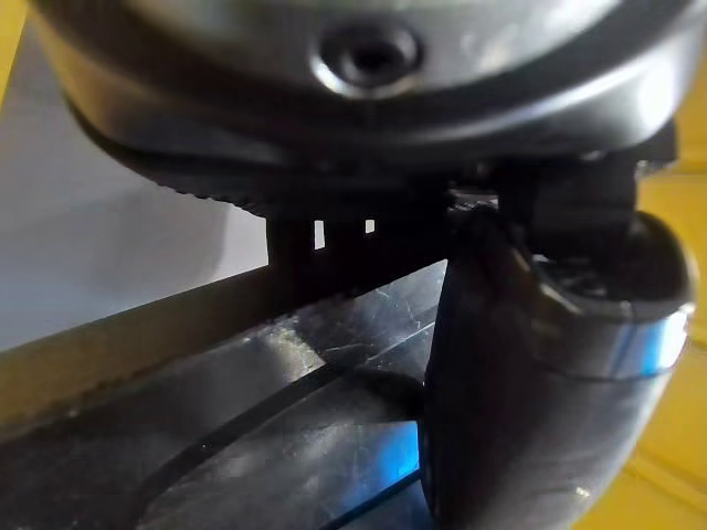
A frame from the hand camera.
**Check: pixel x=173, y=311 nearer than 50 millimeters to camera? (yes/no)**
no

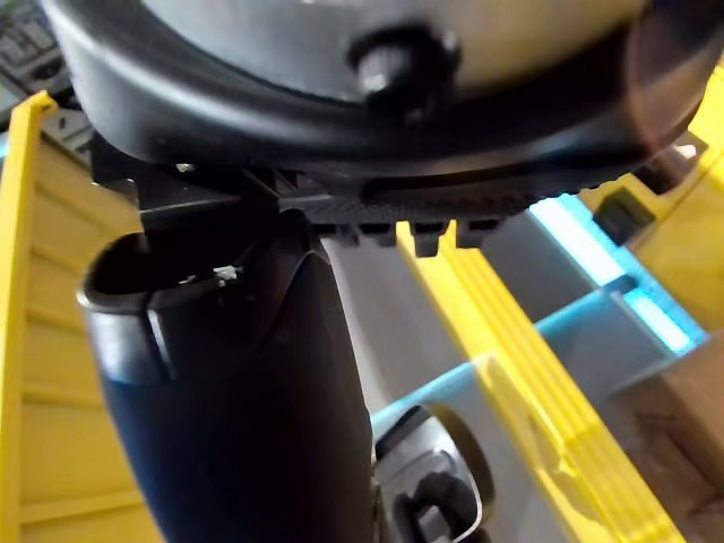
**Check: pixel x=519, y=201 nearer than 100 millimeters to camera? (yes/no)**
yes

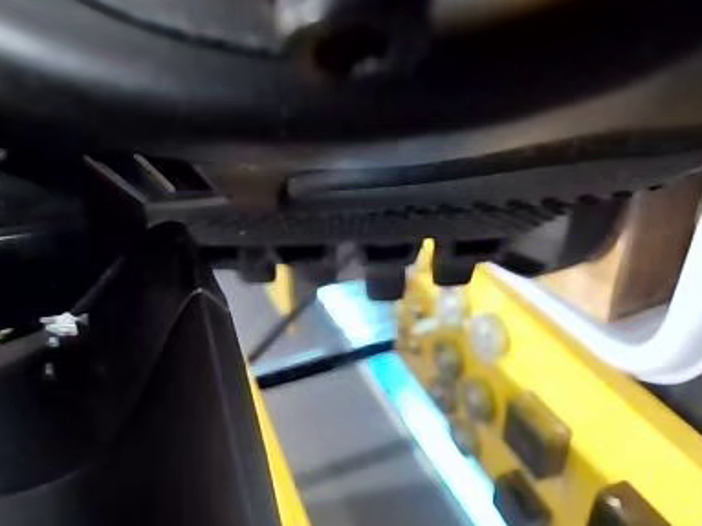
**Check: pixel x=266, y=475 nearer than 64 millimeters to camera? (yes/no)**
no

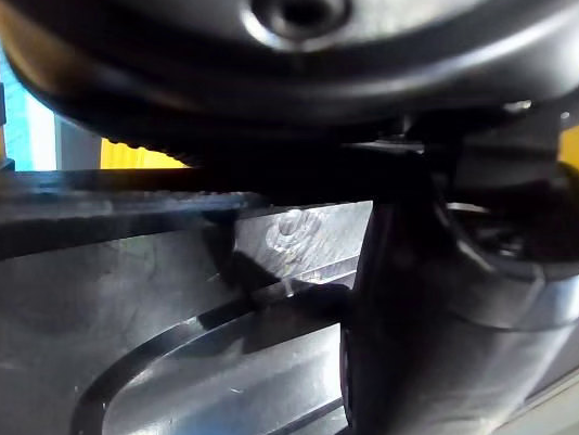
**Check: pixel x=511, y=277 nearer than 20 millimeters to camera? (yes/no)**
no

